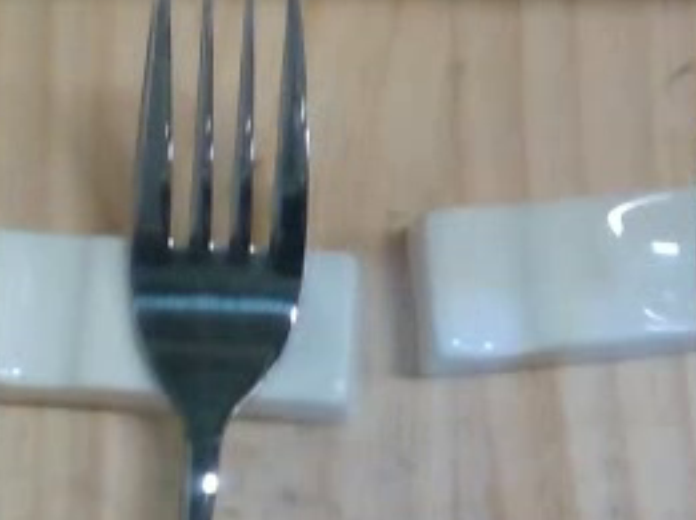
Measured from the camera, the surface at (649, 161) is 34 centimetres away.
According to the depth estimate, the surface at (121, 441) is 32 centimetres from the camera.
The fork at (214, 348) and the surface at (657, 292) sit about 9 centimetres from each other.
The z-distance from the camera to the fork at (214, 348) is 31 centimetres.
